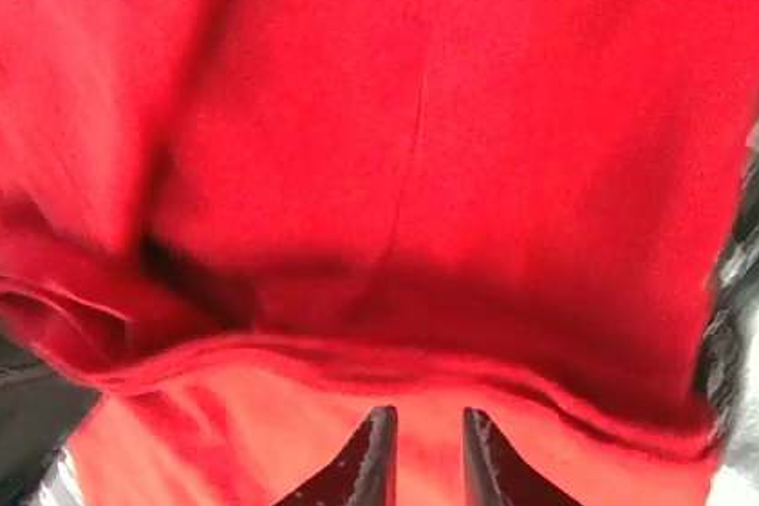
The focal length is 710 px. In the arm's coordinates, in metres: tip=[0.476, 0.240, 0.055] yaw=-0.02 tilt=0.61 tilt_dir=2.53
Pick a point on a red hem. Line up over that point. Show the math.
Red hem: pixel (394, 364)
Going straight down, the gripper lands at: (474, 369)
Offset right in the image ≈ -0.021 m
Offset up in the image ≈ -0.003 m
Image right, in the arm's axes = (cos(yaw), sin(yaw)) = (cos(-0.02), sin(-0.02)) = (1.000, -0.020)
Image up, in the arm's axes = (-sin(yaw), cos(yaw)) = (0.020, 1.000)
Move = offset right × image right + offset up × image up = -0.021 × (1.000, -0.020) + (-0.003) × (0.020, 1.000) = (-0.021, -0.003) m
Target = tip + move = (0.476, 0.240) + (-0.021, -0.003) = (0.455, 0.237) m
Distance to move = √((-0.021)² + (-0.003)²) = 0.021 m
Lined up before the move (within 0.02 m)? 0.021 ≥ 0.02, so no
